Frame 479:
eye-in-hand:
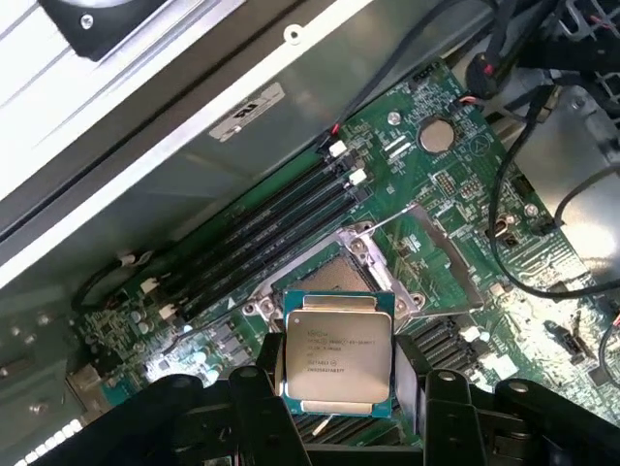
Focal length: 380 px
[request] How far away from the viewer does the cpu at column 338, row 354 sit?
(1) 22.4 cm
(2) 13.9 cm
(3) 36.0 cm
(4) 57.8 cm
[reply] 2
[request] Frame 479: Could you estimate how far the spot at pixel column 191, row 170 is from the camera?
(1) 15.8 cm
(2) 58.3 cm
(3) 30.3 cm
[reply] 1
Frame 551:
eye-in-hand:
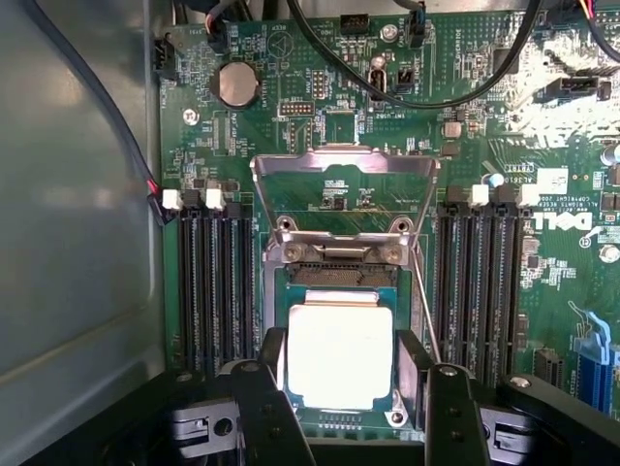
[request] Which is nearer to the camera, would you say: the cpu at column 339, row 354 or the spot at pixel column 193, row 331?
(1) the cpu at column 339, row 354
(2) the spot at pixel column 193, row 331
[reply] 1
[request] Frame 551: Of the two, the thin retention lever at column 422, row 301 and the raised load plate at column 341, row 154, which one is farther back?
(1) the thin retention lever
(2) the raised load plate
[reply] 1
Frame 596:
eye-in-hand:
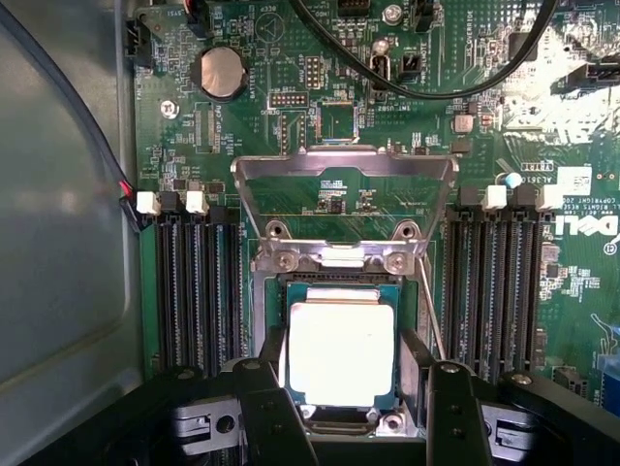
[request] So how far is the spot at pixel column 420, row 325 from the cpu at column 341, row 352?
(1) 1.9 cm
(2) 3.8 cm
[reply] 2
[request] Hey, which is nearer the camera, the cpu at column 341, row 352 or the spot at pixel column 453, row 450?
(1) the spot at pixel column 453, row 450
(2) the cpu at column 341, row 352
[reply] 1
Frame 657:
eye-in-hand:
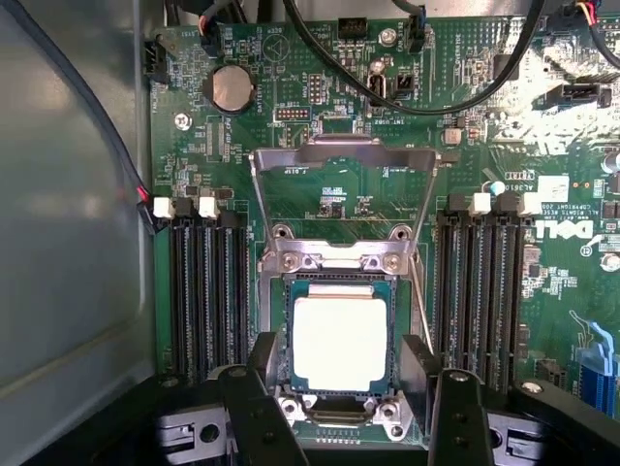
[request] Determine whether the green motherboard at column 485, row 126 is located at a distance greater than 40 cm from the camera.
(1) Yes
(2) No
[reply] 2
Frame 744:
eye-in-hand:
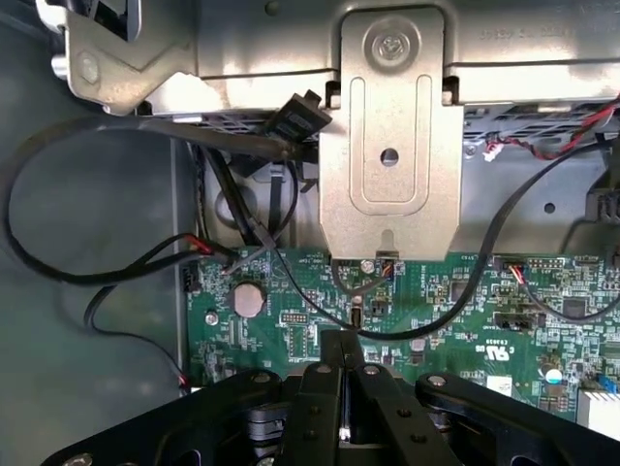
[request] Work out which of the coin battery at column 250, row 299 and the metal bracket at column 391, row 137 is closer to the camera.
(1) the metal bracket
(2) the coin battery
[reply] 1
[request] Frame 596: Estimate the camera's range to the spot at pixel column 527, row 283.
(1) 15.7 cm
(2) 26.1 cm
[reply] 1
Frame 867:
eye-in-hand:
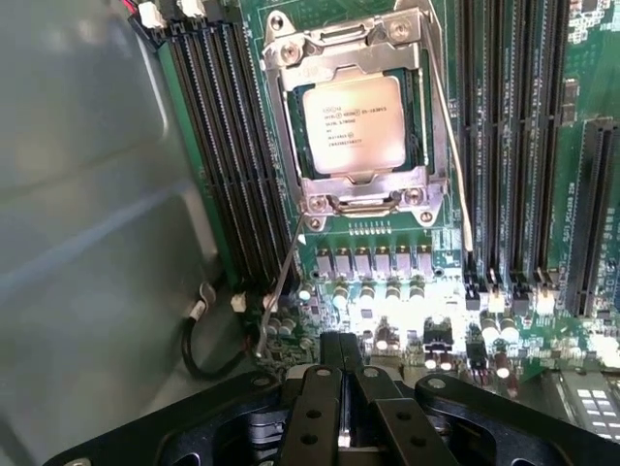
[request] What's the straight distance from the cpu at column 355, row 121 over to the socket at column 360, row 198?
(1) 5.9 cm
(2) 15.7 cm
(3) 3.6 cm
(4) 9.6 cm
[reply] 3
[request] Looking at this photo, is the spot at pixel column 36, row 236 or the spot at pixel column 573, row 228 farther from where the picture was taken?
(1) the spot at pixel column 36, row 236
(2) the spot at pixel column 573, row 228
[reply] 2
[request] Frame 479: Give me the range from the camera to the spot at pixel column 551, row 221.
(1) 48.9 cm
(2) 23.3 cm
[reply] 2
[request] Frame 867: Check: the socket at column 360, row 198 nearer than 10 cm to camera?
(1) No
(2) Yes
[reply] 1
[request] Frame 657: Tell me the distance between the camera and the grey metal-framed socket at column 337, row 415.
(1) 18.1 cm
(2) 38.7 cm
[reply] 1
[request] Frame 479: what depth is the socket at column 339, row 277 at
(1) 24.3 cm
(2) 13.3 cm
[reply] 1
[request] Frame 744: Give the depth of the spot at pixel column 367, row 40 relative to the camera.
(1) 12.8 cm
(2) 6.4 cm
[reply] 1
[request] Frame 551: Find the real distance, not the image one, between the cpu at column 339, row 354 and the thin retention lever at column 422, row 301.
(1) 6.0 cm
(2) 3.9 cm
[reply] 1
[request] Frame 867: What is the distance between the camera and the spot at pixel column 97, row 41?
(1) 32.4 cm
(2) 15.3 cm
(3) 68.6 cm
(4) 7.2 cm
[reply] 2
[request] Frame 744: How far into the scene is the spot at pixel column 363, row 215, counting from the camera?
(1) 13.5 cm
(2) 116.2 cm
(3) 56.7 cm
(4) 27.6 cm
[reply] 1
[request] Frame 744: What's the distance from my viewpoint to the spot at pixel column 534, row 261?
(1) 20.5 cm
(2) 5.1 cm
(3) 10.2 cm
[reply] 1
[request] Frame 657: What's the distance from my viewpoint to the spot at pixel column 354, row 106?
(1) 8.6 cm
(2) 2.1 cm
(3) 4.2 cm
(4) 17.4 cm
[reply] 4
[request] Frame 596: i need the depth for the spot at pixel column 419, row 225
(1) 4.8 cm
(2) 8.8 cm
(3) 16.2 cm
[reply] 3
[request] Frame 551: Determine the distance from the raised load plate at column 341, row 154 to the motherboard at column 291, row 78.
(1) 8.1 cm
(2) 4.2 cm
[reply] 1
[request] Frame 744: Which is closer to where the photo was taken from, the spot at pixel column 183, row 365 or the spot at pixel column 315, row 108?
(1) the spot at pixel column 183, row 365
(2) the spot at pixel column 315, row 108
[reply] 2
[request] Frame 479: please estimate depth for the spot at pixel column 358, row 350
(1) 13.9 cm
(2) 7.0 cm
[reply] 1
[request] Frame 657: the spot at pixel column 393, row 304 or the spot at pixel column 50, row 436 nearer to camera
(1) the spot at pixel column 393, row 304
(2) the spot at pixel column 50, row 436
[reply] 2
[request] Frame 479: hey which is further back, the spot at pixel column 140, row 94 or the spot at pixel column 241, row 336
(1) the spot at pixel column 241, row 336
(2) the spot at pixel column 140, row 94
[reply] 1
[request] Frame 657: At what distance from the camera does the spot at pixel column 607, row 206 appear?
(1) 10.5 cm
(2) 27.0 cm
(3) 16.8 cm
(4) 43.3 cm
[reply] 3
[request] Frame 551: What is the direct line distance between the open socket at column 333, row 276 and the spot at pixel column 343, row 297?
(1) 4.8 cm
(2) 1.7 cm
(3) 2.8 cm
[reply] 2
